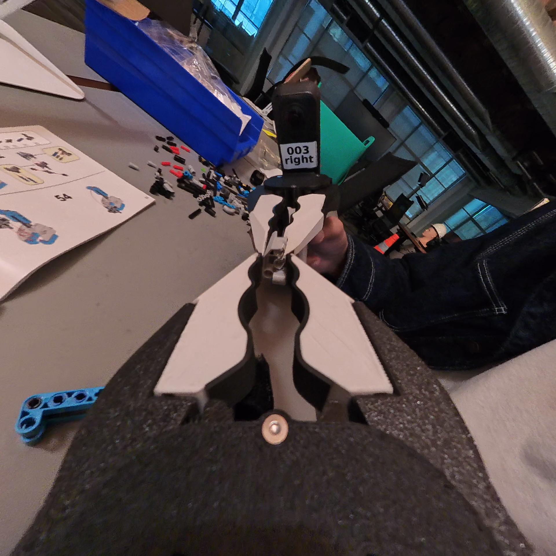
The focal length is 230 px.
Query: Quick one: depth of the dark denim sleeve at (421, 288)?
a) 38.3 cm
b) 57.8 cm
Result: a) 38.3 cm
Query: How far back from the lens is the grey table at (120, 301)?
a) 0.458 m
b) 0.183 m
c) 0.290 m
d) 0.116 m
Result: b) 0.183 m
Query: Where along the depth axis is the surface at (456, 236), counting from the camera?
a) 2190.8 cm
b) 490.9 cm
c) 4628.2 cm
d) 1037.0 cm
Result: b) 490.9 cm
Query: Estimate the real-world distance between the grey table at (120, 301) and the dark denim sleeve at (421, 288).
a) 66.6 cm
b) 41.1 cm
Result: b) 41.1 cm
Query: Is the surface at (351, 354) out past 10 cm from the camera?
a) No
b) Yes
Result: a) No
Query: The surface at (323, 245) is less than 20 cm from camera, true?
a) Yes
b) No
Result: b) No
